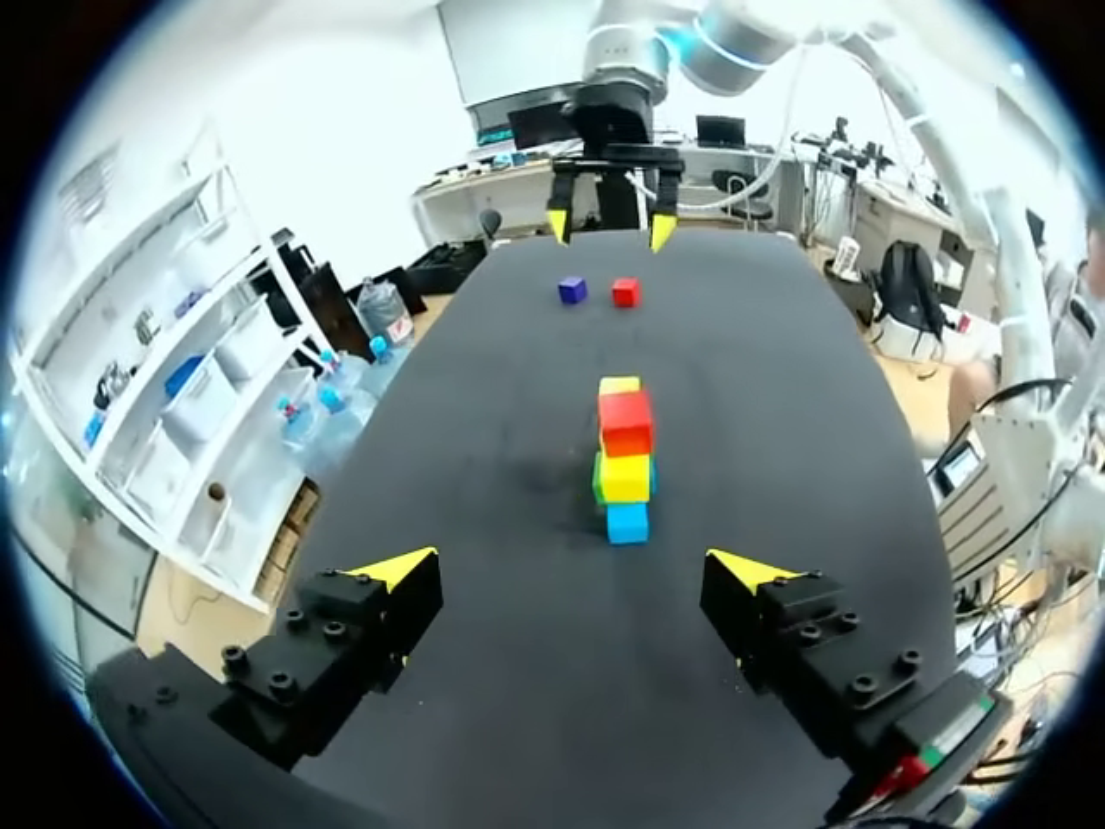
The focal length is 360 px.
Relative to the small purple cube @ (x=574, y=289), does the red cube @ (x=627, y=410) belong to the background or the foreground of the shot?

the foreground

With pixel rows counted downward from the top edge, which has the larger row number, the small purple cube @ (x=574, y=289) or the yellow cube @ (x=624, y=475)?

the yellow cube

